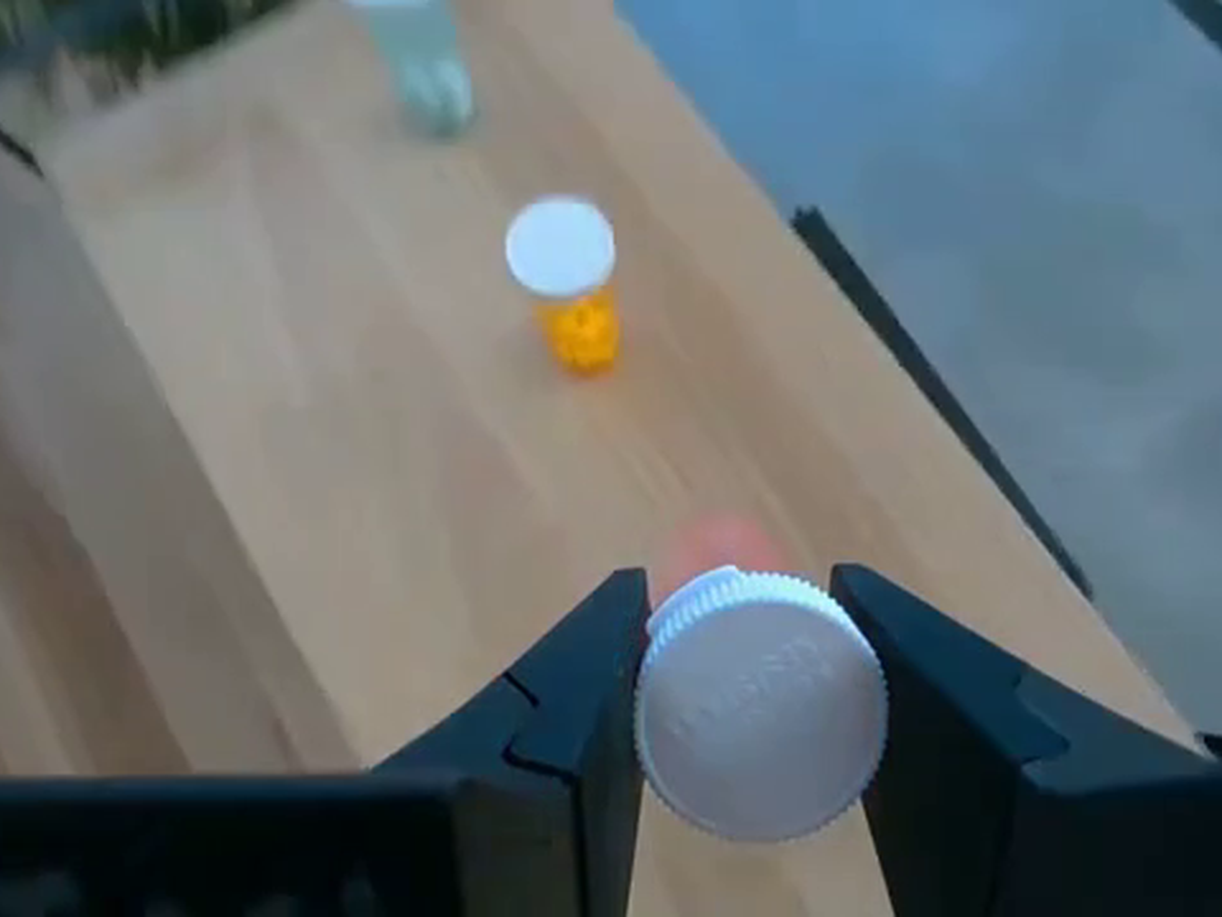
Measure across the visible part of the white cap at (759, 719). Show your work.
Actual size ≈ 2.7 cm
Edges: (741, 838), (782, 576)
Size in the image = √((782 − 741)² + (838 − 576)²) = 265 px
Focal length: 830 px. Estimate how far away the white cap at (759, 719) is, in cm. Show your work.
Distance from the camera = focal length × actual size / size in the image = 830 × 2.7 / 265 = 8.5 cm
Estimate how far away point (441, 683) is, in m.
0.234
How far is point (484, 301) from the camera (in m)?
0.262
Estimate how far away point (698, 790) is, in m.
0.083
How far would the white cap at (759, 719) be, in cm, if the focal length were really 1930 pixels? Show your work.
Distance from the camera = focal length × actual size / size in the image = 1930 × 2.7 / 265 = 19.7 cm
